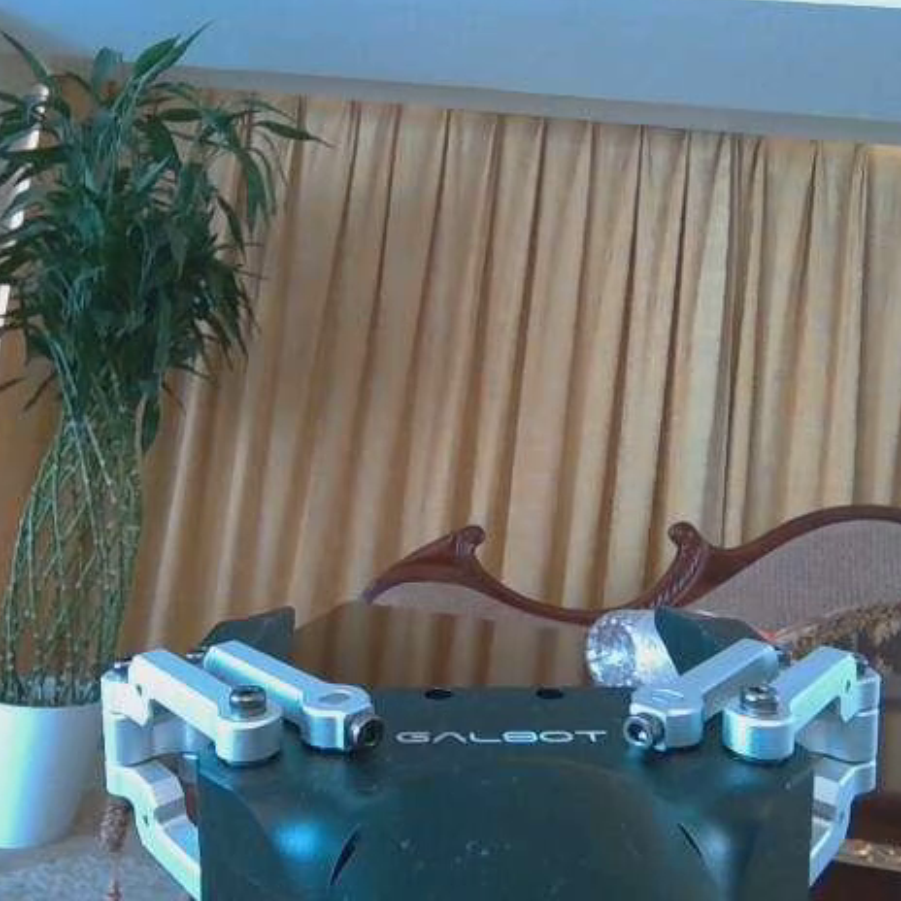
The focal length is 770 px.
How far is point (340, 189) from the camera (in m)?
2.698
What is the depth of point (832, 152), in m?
2.625
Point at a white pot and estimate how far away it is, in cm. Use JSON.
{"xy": [35, 754], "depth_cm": 181.3}
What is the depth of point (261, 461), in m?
2.633
